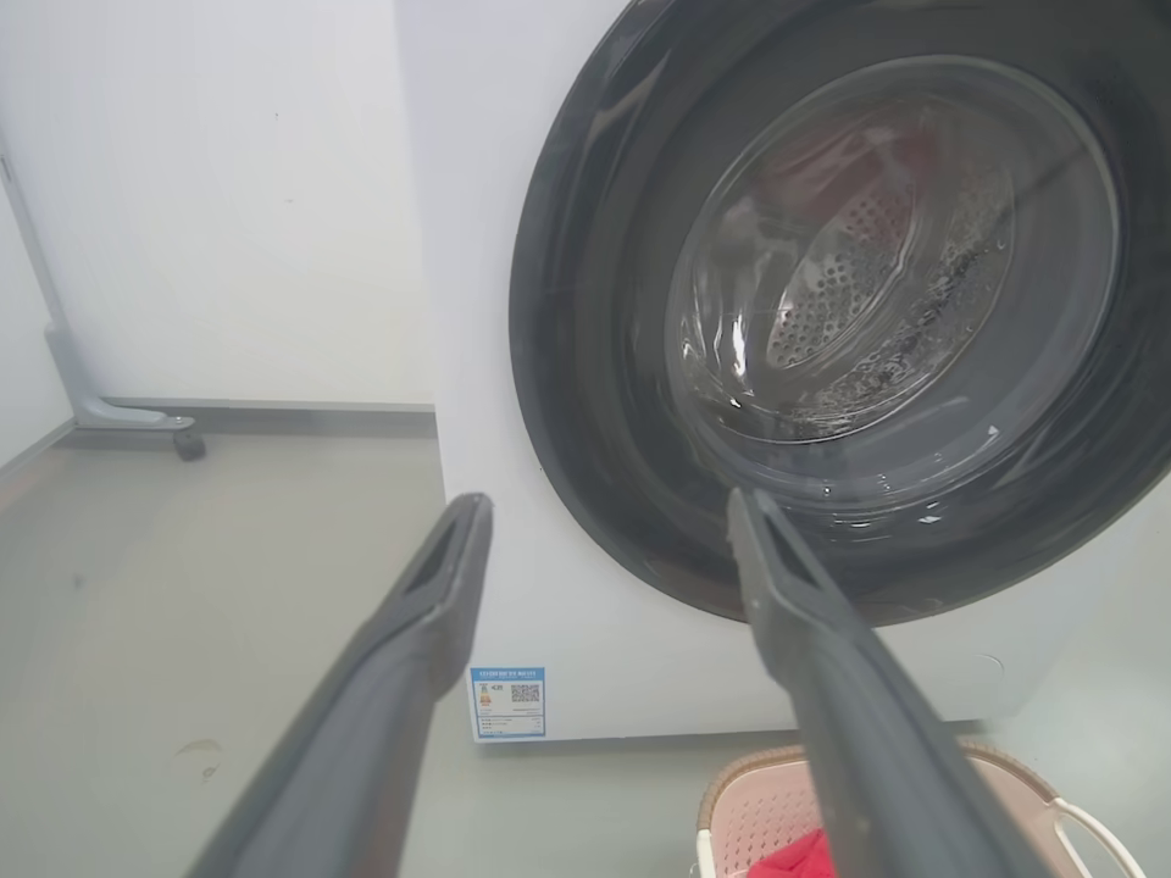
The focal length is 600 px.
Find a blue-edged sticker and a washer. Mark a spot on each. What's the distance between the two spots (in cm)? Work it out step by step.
Blue-edged sticker: pixel (508, 687), depth ≈ 55.9 cm
Washer: pixel (860, 245), depth ≈ 37.7 cm
Gap in the image plane ≈ 43.1 cm
Depth gap = 55.9 - 37.7 = 18.2 cm
Distance = sqrt(gap in the image plane^2 + depth gap^2) = sqrt(43.1^2 + 18.2^2) = 46.8 cm
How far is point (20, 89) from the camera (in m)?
0.813
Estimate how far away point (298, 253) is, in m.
0.974
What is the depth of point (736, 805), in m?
0.477
